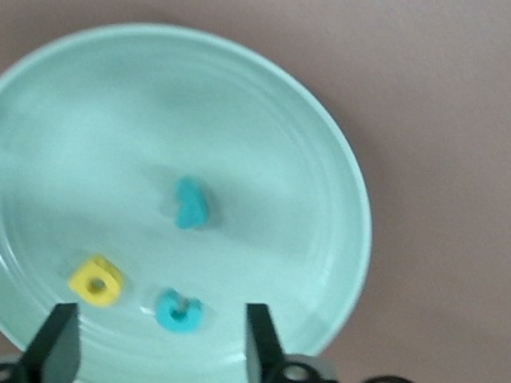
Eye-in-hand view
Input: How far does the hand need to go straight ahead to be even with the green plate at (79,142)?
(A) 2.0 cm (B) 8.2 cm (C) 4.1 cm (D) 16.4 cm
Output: (B)
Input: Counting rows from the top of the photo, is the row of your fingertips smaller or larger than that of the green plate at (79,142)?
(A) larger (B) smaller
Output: (A)
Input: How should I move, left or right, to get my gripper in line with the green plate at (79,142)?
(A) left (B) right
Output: (A)
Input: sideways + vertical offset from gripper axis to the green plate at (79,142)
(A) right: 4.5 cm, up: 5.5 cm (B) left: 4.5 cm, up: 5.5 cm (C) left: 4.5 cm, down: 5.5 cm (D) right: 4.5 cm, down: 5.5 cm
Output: (B)
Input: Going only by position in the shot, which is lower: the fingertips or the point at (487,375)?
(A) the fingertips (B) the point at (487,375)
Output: (B)
